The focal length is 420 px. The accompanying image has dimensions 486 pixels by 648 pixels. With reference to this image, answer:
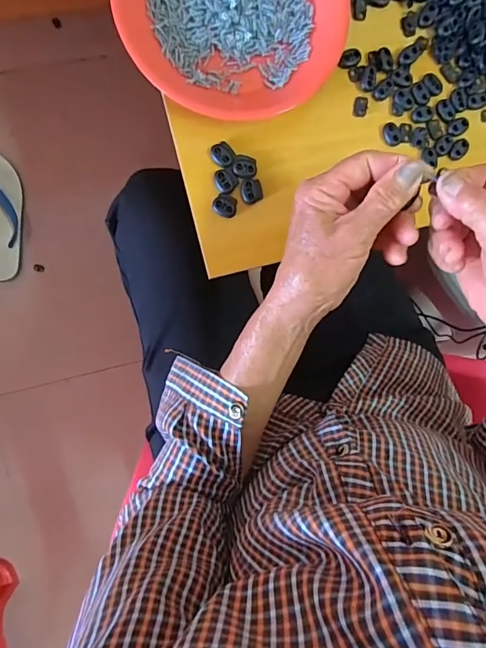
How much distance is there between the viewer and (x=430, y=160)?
1.328ft

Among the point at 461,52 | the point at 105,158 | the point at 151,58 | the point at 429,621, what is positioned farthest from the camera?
the point at 105,158

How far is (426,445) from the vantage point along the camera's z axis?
13.58 inches

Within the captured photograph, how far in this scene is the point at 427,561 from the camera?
0.593 feet

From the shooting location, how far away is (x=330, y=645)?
0.605 ft

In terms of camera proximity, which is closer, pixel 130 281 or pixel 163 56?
pixel 163 56

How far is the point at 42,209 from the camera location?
82.7cm

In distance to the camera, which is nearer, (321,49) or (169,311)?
(321,49)

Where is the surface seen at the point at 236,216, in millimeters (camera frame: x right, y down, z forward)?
(-6, -97, 388)

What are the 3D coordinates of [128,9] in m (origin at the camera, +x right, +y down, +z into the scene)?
(-0.094, -0.257, 0.358)

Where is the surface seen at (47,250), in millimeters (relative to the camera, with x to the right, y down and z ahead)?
(-377, -142, 839)

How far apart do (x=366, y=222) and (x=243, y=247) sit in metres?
0.139

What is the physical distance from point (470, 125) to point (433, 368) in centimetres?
24.7

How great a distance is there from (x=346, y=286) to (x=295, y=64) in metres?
0.227

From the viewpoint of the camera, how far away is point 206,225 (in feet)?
1.267

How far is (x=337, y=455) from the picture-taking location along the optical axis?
0.328 meters

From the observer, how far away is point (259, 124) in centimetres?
38.8

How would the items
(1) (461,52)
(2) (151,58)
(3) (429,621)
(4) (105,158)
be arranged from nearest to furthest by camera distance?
(3) (429,621) < (2) (151,58) < (1) (461,52) < (4) (105,158)

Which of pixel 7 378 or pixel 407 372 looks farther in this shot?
pixel 7 378

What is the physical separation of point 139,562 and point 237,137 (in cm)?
34.6

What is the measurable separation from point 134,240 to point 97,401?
52.9cm

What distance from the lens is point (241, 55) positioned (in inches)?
15.09

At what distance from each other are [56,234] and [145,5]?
21.69 inches
